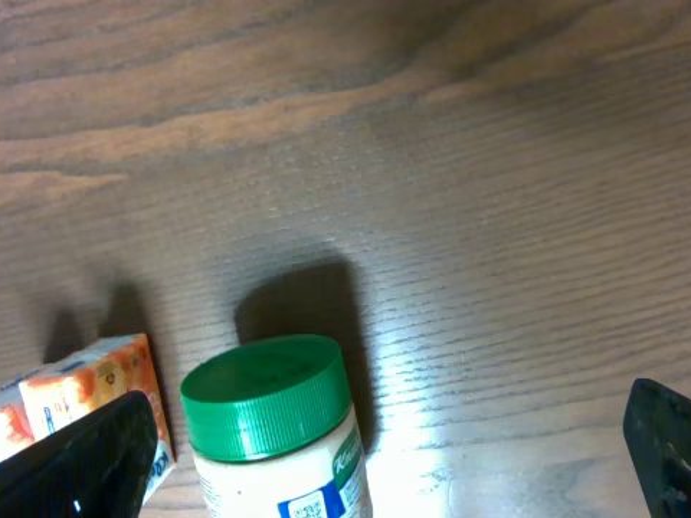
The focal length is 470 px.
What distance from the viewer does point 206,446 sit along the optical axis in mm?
171

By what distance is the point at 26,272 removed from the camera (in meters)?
0.241

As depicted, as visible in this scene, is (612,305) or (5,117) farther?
(5,117)

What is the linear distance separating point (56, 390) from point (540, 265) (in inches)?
8.17

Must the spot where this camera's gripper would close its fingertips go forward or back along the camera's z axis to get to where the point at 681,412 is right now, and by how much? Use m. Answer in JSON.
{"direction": "back", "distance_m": 0.021}

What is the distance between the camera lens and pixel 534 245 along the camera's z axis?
0.203m

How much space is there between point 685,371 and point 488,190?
0.125 m

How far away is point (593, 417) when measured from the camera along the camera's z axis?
0.213 m

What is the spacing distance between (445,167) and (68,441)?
0.168 metres

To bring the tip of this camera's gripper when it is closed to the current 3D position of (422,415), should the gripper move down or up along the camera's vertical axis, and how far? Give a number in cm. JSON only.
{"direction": "down", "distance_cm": 4.1}

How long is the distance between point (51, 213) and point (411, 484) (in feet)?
0.721

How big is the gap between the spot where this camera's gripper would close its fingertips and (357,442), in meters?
0.099

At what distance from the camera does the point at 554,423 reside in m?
0.216

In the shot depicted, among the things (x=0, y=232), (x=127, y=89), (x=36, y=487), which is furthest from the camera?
(x=0, y=232)

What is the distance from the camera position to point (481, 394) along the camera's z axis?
219 millimetres

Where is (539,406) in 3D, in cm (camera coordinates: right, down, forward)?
(9.2, 7.0, 21.6)

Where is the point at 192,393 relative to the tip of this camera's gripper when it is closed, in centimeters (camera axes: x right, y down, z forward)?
(-6.3, 1.5, 8.0)

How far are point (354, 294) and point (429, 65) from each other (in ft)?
0.348

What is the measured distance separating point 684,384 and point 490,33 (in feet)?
0.594

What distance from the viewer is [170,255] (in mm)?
228

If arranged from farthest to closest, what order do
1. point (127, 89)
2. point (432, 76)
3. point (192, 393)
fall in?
point (127, 89) → point (432, 76) → point (192, 393)

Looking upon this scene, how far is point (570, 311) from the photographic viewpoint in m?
0.206

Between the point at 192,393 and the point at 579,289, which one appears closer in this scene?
the point at 192,393

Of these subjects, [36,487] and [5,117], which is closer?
[36,487]

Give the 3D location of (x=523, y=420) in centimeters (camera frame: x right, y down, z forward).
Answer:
(8.6, 7.8, 21.8)

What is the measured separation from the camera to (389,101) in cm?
20.1

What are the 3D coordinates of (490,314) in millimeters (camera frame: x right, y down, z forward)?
(67, 26, 211)
